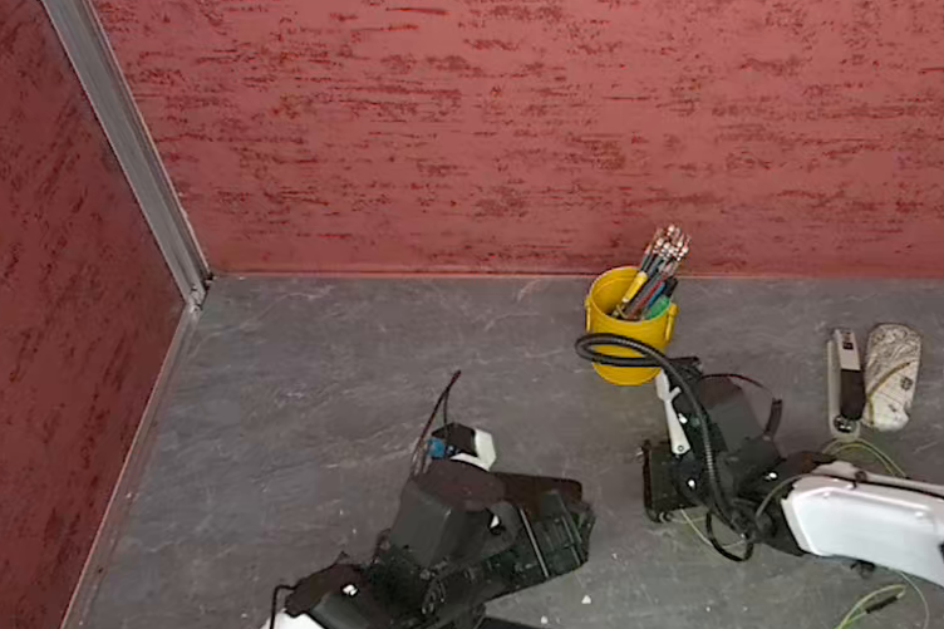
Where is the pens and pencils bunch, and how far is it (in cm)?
(650, 291), 104.9 cm
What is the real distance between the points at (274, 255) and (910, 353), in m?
0.85
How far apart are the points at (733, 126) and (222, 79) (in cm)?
59.1
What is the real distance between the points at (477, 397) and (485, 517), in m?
0.48
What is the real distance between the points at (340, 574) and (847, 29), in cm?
76.5
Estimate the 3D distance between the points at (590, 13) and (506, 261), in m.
0.40
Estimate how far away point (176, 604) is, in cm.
94.4
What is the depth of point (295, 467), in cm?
105.4
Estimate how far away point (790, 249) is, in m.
1.23
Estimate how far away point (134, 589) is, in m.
0.95
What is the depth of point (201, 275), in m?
1.25
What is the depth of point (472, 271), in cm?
127.6
